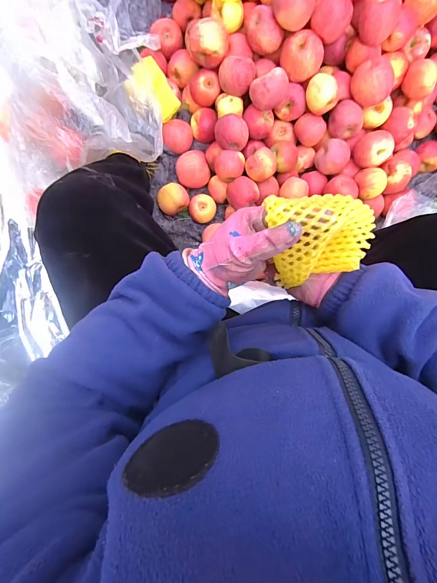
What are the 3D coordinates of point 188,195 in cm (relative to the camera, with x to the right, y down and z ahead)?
(-7.8, -24.6, 76.0)

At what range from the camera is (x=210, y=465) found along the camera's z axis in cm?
14.1

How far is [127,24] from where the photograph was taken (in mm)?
739

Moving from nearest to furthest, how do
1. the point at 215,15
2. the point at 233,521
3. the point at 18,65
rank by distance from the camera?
1. the point at 233,521
2. the point at 18,65
3. the point at 215,15

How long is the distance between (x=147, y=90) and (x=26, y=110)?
0.848 feet

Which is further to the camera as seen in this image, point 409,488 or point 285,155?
point 285,155

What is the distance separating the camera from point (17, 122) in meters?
0.54

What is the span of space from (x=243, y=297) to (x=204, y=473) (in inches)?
15.32

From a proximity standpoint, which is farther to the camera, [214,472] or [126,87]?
[126,87]

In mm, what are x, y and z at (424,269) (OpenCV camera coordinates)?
(311, -33, 446)

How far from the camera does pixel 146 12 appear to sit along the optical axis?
0.75 meters

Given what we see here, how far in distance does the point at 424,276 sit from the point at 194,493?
464 mm

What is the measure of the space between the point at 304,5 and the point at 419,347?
0.69m

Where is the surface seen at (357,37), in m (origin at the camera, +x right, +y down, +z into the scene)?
(0.306, -0.559, 0.650)

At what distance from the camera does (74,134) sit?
510 mm

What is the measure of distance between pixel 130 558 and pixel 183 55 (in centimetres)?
93.7

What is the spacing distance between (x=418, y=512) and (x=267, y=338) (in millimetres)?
163

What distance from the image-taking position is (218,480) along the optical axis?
0.447 ft

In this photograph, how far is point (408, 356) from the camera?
27.8cm

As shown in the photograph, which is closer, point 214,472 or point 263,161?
point 214,472

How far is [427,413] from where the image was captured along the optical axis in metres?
0.17

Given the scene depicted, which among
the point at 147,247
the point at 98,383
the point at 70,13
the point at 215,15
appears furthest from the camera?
the point at 215,15

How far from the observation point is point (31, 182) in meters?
0.63
